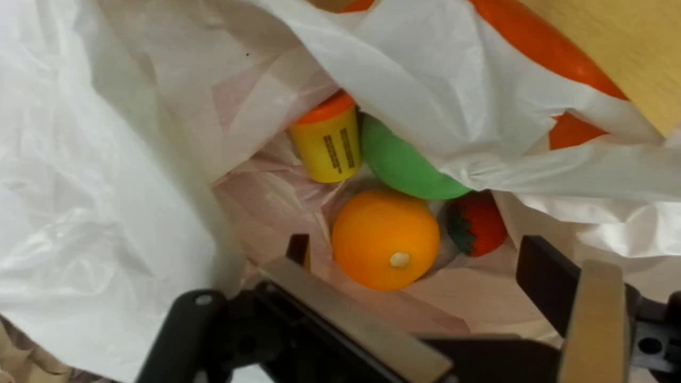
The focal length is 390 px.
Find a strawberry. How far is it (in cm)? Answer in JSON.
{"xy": [481, 226], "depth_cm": 28.2}
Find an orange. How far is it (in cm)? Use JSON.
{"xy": [385, 239], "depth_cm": 24.9}
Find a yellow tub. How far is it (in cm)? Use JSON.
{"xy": [329, 143], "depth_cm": 21.9}
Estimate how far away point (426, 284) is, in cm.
32.5
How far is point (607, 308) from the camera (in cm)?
10.0
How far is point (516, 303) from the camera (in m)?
0.318
